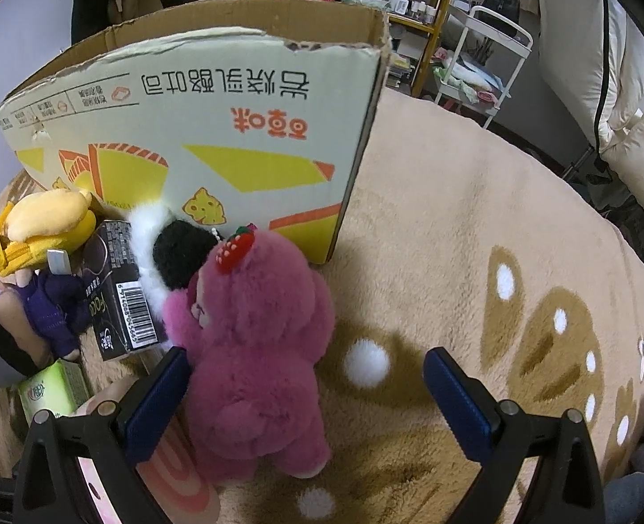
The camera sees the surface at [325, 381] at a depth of 13 cm.
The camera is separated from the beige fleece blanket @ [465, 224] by 19 cm.
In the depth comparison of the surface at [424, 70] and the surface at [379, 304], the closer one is the surface at [379, 304].
